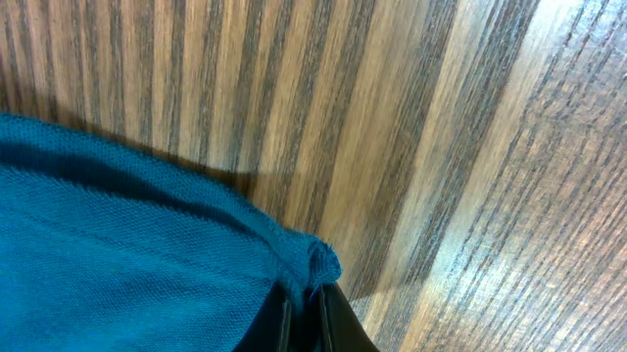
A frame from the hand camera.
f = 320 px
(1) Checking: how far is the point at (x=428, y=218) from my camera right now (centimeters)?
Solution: 8.5 centimeters
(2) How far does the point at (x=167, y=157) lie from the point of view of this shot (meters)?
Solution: 0.086 meters
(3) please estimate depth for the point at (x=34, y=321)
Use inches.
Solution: 4.5 inches
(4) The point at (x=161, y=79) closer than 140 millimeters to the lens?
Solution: yes
